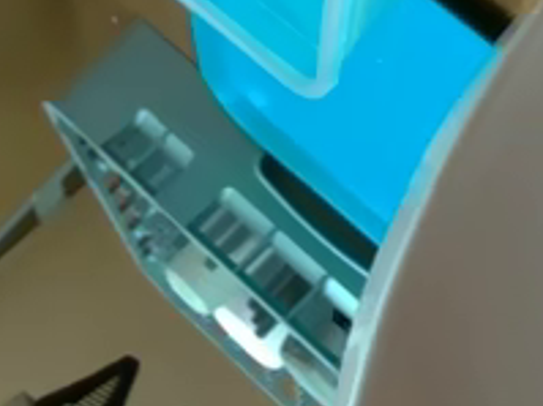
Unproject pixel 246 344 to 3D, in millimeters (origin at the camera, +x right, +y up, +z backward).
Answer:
(-24, -148, -919)

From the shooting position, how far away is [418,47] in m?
0.424

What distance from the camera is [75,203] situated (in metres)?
1.216

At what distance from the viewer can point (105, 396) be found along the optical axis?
65.7 cm

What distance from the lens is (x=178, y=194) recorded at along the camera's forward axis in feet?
2.220

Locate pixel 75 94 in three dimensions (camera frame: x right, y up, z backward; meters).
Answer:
(-0.152, 0.084, -0.705)

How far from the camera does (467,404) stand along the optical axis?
11.4 centimetres

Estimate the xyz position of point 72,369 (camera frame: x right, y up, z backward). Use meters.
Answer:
(-0.258, -0.219, -1.168)

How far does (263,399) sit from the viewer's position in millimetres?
1163

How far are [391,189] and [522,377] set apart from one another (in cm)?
47.0

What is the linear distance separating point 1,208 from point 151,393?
1.015ft

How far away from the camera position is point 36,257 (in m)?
1.209

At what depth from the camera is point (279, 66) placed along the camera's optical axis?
1.017ft

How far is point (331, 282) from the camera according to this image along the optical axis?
64.8cm
